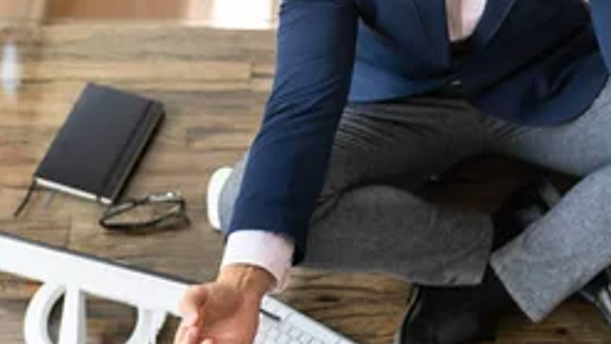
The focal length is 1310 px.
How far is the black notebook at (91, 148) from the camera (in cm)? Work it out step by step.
Edges: (92, 83), (20, 213)
Real size ~ 22.7 cm
Size in pixels = sqrt((92 - 20)**2 + (213 - 83)**2) = 149 px
Distance = focal length * real size / size in pixels = 1310 * 22.7 / 149 = 199.6 cm
